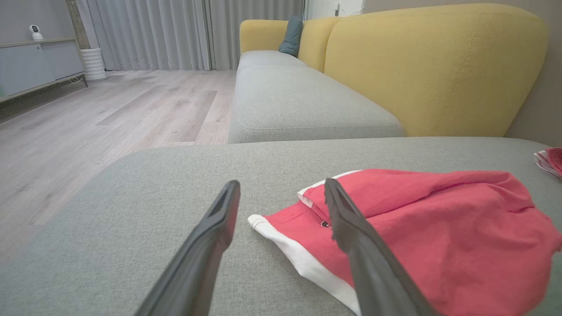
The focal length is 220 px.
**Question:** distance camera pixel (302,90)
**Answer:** Roughly 85.5cm.

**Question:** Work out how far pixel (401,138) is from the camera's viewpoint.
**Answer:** Roughly 49.2cm.

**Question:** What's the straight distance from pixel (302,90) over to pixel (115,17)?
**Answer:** Roughly 362.5cm.

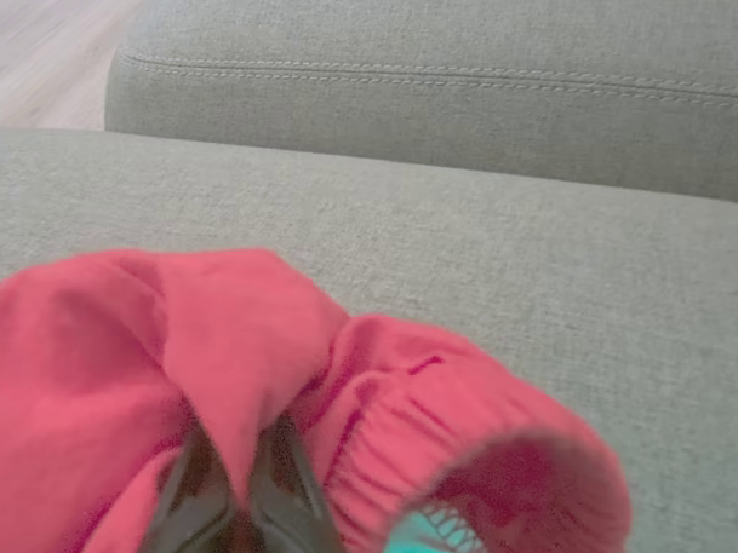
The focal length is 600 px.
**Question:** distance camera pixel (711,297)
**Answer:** Roughly 20.0cm.

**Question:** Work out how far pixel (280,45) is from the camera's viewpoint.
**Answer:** Roughly 42.5cm.

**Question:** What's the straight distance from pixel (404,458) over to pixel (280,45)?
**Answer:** Roughly 39.0cm.

